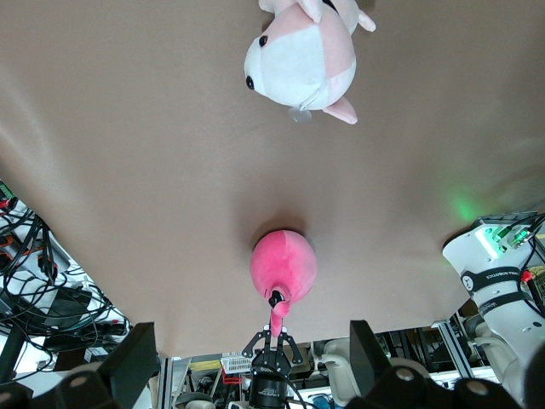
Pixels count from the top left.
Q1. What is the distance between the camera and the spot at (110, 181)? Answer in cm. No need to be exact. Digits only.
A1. 60

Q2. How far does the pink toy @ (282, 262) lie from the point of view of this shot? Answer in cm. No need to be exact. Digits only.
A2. 69

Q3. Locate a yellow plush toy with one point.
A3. Not in this picture.

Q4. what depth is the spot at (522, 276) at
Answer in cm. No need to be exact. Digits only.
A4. 77

